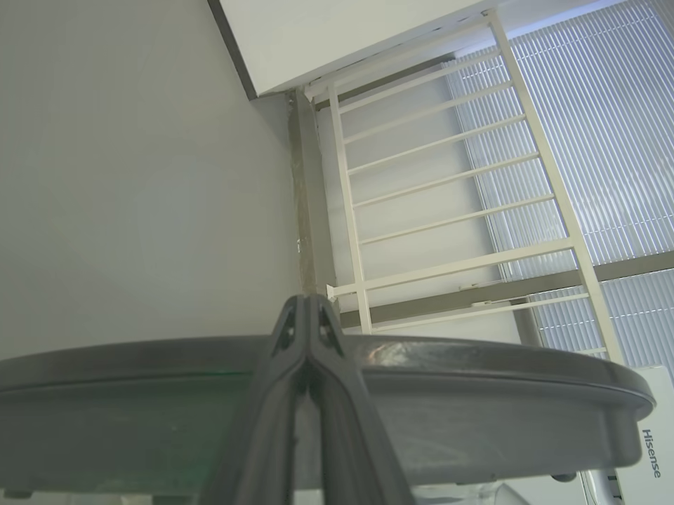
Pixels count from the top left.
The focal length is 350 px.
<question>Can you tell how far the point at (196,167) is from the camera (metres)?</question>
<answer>The depth is 0.908m.</answer>
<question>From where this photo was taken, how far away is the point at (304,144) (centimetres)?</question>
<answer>About 147.7cm.</answer>
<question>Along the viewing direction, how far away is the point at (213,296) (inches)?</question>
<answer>33.6in, roughly.</answer>
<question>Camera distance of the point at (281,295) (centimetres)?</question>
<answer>Roughly 119.8cm from the viewpoint.</answer>
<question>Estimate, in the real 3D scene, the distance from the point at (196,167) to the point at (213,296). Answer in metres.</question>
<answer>It's about 0.355m.</answer>
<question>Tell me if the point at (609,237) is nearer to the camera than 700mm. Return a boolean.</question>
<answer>false</answer>
